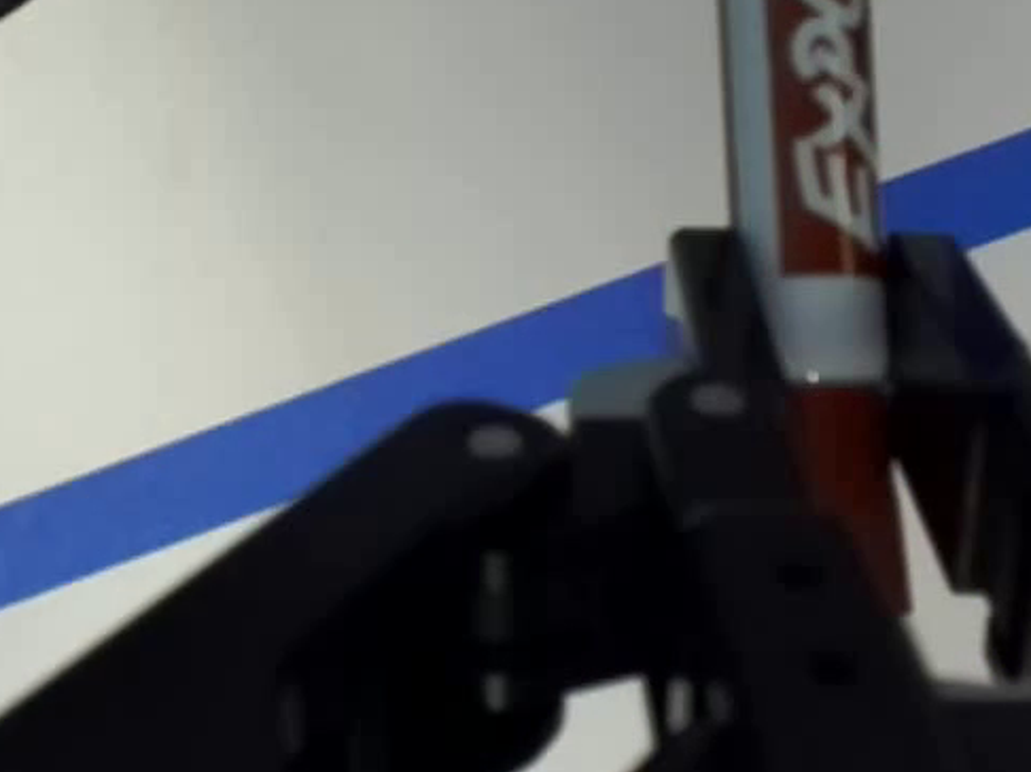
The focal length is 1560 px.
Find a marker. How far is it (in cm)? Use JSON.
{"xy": [800, 124], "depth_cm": 16.3}
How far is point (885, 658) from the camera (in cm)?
9.0
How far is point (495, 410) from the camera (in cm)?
12.2
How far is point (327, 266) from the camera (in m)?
0.324
